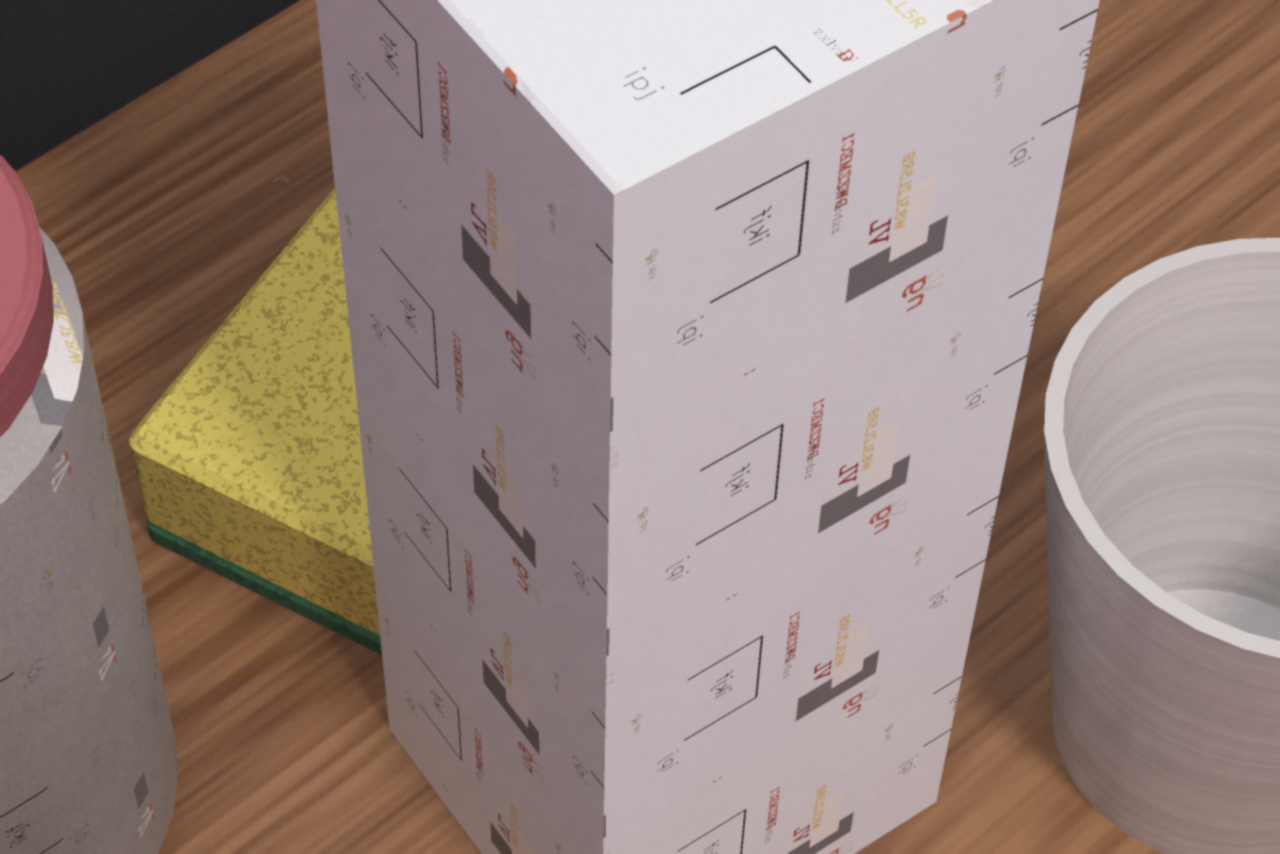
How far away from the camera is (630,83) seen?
13.19 inches

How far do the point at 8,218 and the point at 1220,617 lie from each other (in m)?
0.250

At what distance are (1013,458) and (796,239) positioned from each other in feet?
0.731

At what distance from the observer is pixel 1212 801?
49.3cm

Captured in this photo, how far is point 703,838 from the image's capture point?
471 mm

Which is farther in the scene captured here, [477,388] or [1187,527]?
[1187,527]

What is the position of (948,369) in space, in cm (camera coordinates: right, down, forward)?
(4.3, -0.8, 40.6)

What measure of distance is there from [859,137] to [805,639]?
0.114 meters

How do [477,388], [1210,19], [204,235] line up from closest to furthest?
[477,388] → [204,235] → [1210,19]

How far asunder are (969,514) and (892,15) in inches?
4.78

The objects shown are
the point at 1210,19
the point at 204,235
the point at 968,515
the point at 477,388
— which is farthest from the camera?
the point at 1210,19

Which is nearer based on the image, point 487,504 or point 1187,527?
point 487,504

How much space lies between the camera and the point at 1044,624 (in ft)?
1.796

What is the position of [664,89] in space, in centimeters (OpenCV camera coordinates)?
(0.3, -3.9, 33.4)

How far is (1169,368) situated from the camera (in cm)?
50.2

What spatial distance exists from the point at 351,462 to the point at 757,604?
127 millimetres

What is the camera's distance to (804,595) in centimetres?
42.9

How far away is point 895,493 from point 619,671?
0.162ft

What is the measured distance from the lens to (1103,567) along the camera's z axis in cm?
45.2

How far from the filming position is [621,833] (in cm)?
45.0

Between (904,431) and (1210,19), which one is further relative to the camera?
(1210,19)

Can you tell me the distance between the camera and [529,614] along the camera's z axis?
1.396 ft

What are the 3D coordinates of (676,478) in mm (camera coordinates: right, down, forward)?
(5, 7, 381)
